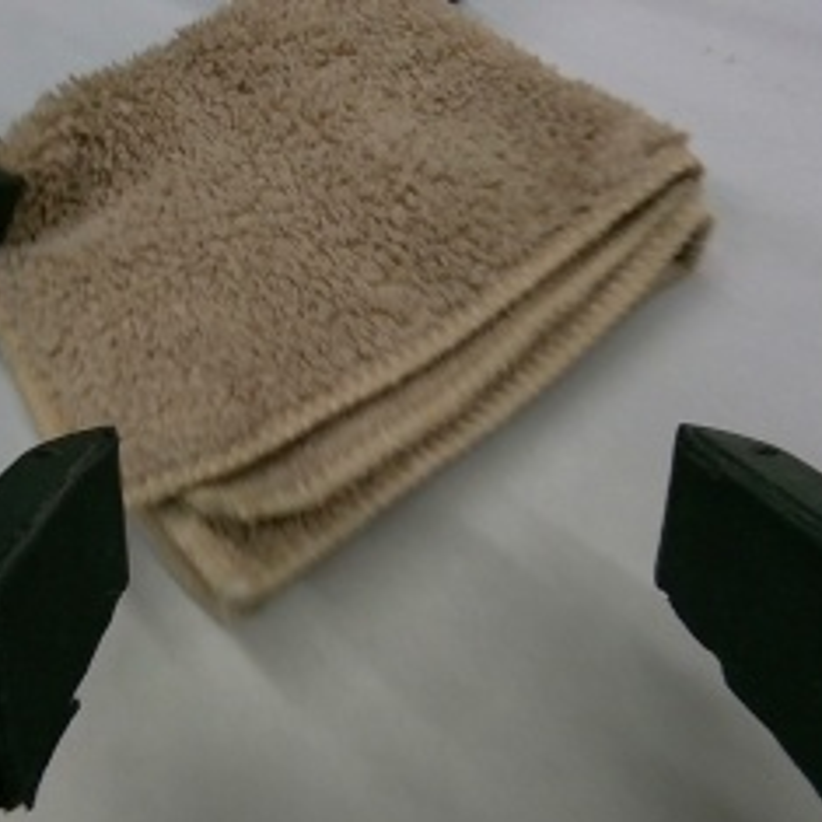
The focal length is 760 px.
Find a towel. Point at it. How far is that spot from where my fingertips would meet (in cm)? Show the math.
Where the fingertips would meet: pixel (386, 477), depth ~ 11.2 cm
Towel: pixel (351, 218), depth ~ 15.6 cm
Forward = object depth - fingertip depth = 15.6 - 11.2 = 4.4 cm
Right of the fingertips ~ -0.4 cm
Down from the fingertips ~ -5.0 cm
Straight-line distance = sqrt(forward**2 + right**2 + down**2) = sqrt(4.4**2 + (-0.4)**2 + (-5.0)**2) = 6.7 cm
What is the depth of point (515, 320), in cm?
13.8
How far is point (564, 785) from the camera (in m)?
0.111
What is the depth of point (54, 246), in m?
0.167
